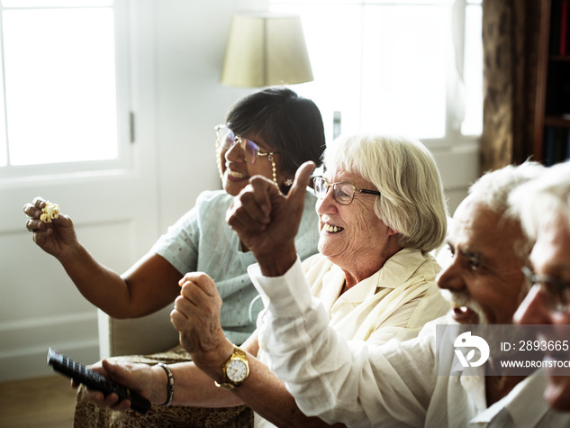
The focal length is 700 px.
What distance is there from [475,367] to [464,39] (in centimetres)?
285

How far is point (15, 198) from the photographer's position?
2887 mm

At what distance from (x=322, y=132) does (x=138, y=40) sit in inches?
48.4

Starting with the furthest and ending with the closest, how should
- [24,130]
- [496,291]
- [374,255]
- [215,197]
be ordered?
[24,130], [215,197], [374,255], [496,291]

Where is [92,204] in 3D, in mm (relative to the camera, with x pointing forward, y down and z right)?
(3014, -42, -827)

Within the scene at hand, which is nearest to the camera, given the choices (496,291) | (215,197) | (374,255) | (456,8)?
(496,291)

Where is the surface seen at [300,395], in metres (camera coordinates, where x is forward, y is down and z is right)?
(1.19, 0.31, 0.03)

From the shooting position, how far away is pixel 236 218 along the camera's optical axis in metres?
1.08

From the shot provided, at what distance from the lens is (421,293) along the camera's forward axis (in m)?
1.54

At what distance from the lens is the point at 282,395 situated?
133 centimetres

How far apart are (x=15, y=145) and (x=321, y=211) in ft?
5.83

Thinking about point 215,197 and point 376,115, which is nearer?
point 215,197

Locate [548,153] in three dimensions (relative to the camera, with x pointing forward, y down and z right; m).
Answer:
(3.60, -0.31, 1.36)

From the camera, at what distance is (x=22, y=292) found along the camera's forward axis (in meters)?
3.00

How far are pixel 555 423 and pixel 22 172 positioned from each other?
244 cm

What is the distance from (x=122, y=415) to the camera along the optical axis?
179cm

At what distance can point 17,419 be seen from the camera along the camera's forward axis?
107 inches

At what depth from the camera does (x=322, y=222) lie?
171cm

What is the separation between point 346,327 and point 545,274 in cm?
77

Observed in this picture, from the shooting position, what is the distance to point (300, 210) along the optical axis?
1092mm

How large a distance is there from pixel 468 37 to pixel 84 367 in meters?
2.99

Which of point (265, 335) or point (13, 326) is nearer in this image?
point (265, 335)

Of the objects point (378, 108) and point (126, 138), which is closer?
point (126, 138)
